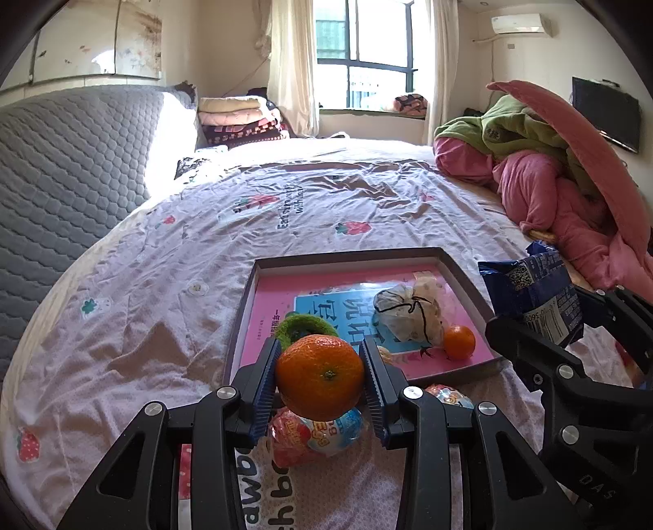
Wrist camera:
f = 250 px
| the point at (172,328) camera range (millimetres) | 281 |
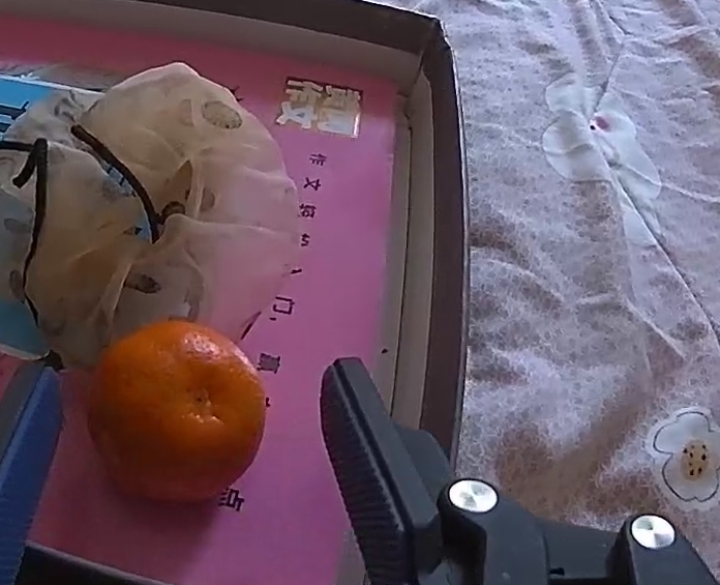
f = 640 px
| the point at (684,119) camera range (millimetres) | 305 |
